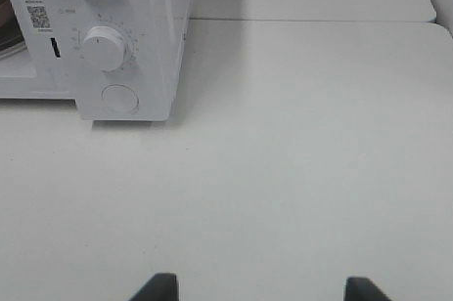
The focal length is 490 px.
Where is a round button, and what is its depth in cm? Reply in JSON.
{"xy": [119, 98], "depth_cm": 48.3}
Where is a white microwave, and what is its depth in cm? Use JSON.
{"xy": [89, 34], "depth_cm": 42.5}
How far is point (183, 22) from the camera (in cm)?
59.7
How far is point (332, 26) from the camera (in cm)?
65.6
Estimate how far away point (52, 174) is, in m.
0.48
